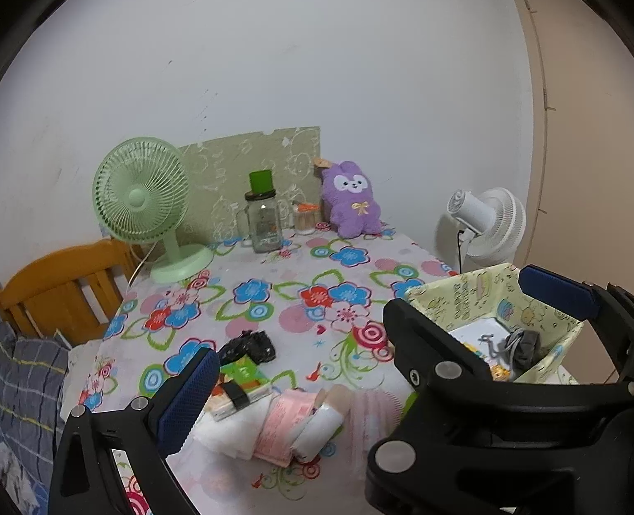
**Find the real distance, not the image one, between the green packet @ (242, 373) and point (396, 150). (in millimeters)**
736 millimeters

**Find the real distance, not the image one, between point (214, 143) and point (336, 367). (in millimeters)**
593 millimeters

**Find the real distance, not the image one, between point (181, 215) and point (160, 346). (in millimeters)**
258 millimeters

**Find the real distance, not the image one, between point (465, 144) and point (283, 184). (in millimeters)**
679 millimeters

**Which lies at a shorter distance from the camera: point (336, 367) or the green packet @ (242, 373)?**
The green packet @ (242, 373)

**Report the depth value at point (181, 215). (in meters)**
0.454 meters

